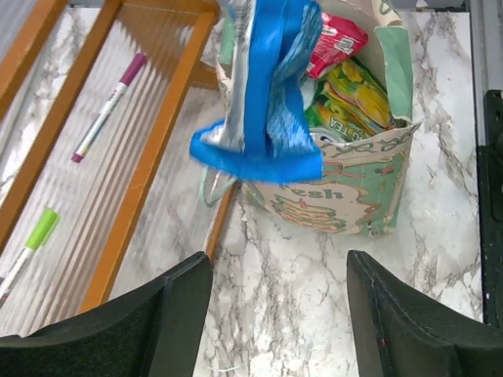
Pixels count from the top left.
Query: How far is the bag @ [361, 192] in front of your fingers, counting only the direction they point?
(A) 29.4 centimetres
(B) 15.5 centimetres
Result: (B)
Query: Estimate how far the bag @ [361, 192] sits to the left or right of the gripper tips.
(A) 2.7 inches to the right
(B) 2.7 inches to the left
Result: (A)
